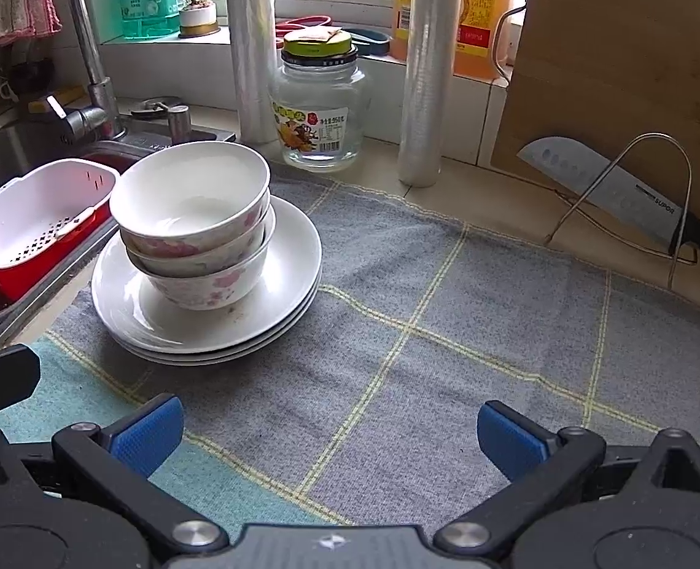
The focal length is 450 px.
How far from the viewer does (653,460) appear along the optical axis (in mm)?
66

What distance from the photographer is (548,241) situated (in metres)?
0.42

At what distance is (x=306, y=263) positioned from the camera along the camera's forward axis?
342mm

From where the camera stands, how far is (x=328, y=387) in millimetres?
311

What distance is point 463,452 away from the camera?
27.9 cm

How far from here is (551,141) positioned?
0.38m

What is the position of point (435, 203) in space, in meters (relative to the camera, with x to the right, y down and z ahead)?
(0.091, -0.085, 0.474)

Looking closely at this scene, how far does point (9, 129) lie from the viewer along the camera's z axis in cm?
70.8

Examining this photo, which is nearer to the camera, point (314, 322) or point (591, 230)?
point (314, 322)

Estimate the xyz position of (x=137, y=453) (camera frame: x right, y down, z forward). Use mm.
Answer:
(-53, 42, 101)

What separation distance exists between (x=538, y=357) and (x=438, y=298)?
95mm

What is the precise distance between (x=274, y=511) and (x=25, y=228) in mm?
532

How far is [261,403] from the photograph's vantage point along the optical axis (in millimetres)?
296

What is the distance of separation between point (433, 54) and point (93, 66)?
46.2cm

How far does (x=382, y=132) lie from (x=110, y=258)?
0.37 metres

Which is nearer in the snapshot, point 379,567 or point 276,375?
point 379,567

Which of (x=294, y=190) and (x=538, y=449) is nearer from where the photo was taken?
(x=538, y=449)

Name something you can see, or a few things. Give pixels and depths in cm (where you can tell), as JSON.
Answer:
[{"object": "checked cloth", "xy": [470, 340], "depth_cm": 34.4}, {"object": "wire rack", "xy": [635, 192]}]
